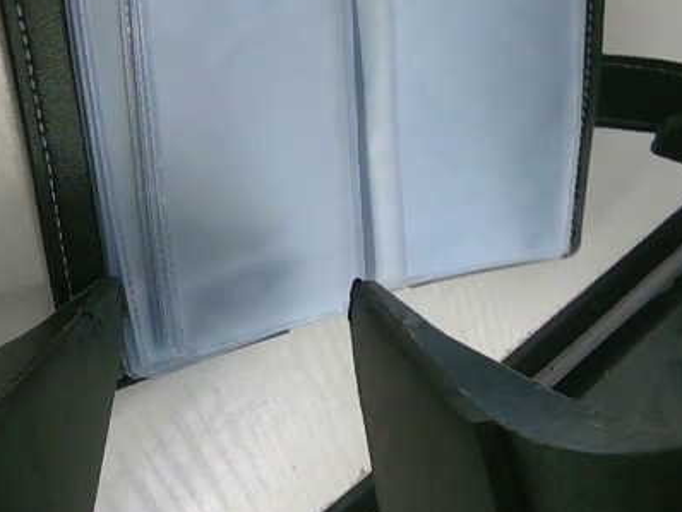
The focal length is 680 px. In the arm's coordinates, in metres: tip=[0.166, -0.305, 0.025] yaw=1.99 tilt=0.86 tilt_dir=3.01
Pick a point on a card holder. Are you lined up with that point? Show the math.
Card holder: at (328, 101)
Going straight down, the gripper lands at: (215, 284)
Offset right in the picture: about 0.030 m
Offset up in the picture: about 0.041 m
Picture right, in the arm's axes = (cos(yaw), sin(yaw)) = (cos(1.99), sin(1.99)) = (-0.407, 0.913)
Picture up, in the arm's axes = (-sin(yaw), cos(yaw)) = (-0.913, -0.407)
Move = offset right * picture right + offset up * picture up = 0.030 * (-0.407, 0.913) + 0.041 * (-0.913, -0.407) = (-0.050, 0.011) m
Target = tip + move = (0.166, -0.305) + (-0.050, 0.011) = (0.116, -0.294) m
Distance to move = sqrt((-0.050)^2 + 0.011^2) = 0.051 m
Lined up (within 0.02 m)? 0.051 >= 0.02, so no
